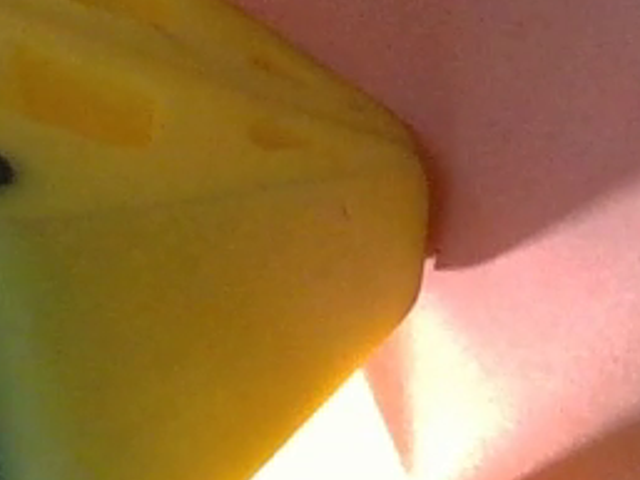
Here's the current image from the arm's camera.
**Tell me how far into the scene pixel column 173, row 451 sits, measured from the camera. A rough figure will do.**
7 cm

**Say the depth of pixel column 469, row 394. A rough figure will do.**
8 cm

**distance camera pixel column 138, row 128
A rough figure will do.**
7 cm

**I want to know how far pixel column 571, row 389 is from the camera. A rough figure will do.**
8 cm

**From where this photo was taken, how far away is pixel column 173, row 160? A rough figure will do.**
6 cm

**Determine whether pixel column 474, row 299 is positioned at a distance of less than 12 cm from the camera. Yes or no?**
Yes

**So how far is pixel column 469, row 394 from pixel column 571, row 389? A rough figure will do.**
1 cm

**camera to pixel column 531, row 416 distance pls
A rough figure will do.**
8 cm

